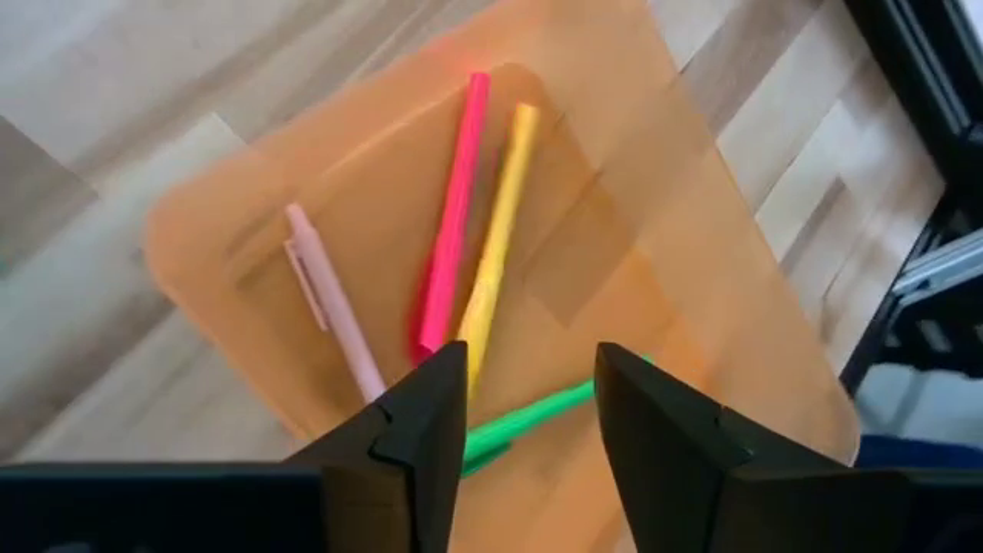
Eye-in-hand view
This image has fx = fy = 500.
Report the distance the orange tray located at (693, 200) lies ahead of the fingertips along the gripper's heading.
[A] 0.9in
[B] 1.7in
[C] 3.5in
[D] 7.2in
D
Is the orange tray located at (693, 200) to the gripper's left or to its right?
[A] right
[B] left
A
